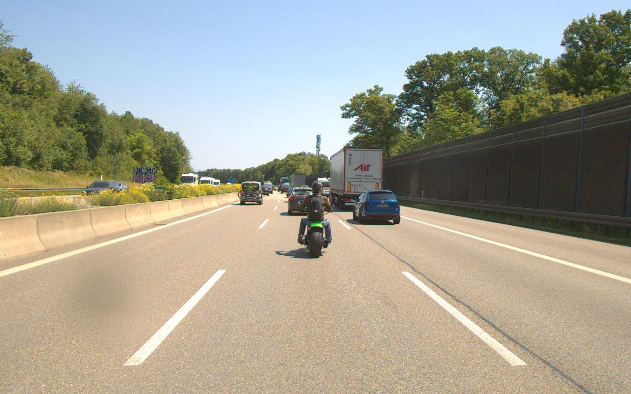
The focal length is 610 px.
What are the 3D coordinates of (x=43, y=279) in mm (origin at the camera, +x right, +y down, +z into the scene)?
(-4444, 1276, 9955)

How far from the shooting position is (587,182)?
24714mm

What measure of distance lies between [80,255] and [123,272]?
128 inches

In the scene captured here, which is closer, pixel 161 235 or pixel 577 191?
pixel 161 235

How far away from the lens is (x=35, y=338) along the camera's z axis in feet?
20.0

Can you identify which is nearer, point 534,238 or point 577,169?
point 534,238

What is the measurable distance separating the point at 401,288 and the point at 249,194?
39.4m

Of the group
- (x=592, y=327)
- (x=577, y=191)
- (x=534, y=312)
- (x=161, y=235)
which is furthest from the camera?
(x=577, y=191)

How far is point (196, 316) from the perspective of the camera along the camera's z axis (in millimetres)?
7223

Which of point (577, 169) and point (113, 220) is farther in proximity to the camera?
point (577, 169)

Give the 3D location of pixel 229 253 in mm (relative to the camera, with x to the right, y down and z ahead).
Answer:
(-1966, 1241, 13910)

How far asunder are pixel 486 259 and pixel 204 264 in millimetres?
6153

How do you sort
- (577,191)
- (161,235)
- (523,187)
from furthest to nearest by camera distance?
(523,187)
(577,191)
(161,235)

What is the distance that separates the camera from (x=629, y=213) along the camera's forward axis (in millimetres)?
21563

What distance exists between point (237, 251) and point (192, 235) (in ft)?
16.8

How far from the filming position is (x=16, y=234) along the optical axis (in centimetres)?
1264

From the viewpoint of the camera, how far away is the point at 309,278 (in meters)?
10.2

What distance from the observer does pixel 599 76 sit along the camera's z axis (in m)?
70.6

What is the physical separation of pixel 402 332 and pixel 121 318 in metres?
3.25

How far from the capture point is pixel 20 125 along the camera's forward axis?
68.3 m

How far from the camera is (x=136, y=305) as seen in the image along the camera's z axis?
25.7 ft

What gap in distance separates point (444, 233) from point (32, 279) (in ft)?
46.2

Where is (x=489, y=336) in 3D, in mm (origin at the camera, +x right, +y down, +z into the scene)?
(1826, 1397, 6370)
